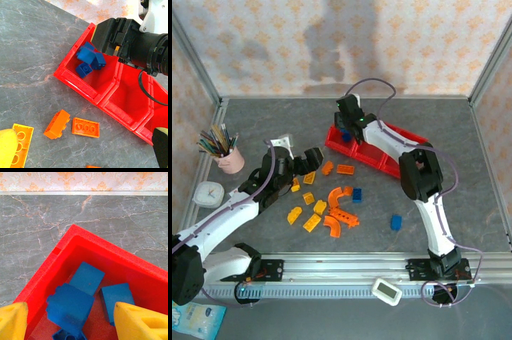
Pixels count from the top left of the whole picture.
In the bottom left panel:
Question: What advance is still needed to bring the fingertips level with the blurred blue brick located at x=70, y=309?
Options: 0.13 m | 0.03 m | 0.02 m | 0.07 m
Answer: 0.03 m

Question: which direction should the robot hand go, and how much, to face the blurred blue brick located at x=70, y=309 straight on
Options: left 0.00 m and up 0.04 m | left 0.00 m and down 0.04 m
Answer: left 0.00 m and down 0.04 m

